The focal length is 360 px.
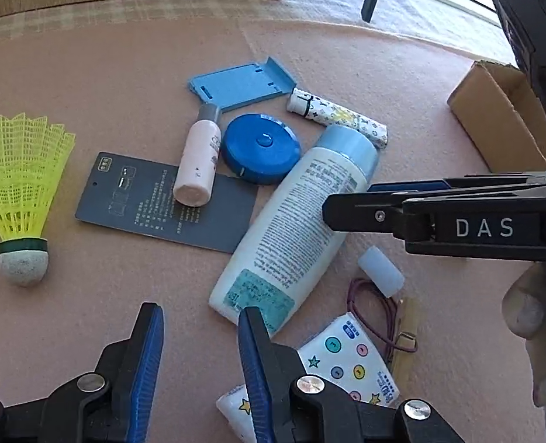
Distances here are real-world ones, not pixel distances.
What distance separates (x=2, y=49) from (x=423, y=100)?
399 millimetres

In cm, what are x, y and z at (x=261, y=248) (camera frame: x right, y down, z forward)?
(-0.6, 1.3, 17.5)

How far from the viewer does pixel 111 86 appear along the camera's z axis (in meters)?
0.224

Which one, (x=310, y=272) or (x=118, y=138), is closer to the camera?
(x=310, y=272)

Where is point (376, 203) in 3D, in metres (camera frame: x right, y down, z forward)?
(0.047, -0.008, 0.159)

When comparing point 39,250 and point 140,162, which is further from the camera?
point 140,162

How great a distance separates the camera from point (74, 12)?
256mm

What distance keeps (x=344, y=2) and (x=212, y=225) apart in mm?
378

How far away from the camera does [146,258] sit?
17.8cm

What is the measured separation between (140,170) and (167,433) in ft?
0.480

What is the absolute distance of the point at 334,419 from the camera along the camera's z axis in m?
0.068

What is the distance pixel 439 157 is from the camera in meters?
0.298

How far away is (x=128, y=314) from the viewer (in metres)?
0.162

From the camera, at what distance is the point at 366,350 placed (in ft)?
0.537

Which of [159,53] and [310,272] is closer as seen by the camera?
[310,272]

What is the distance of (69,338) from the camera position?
14.7 cm

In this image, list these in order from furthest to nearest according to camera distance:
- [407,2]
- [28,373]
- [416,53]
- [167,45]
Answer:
[407,2], [416,53], [167,45], [28,373]

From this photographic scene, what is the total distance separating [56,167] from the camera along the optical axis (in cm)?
15.6

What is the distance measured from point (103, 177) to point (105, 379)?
14.6 centimetres

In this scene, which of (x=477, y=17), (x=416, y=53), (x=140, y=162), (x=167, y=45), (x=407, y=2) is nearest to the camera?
(x=140, y=162)

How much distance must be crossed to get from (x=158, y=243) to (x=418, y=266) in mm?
171

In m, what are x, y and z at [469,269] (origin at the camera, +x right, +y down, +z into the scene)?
(0.155, 0.036, 0.250)

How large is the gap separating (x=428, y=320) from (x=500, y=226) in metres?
0.138
